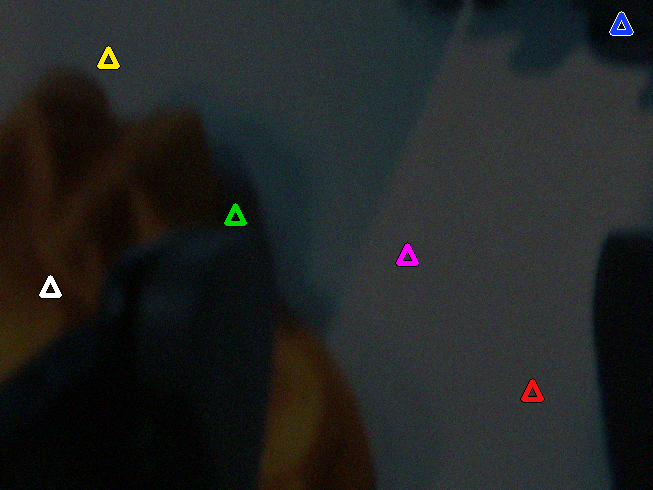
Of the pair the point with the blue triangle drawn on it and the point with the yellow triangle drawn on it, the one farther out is the point with the yellow triangle drawn on it.
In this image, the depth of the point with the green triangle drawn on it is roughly 11.2 inches.
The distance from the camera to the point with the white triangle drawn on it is 11.1 inches.
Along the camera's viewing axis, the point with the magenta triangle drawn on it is 10.0 inches out.
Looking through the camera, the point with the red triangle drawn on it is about 8.7 inches away.
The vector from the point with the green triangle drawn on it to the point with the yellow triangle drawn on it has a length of 4.0 inches.
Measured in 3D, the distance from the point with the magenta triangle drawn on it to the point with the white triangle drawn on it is 5.3 inches.
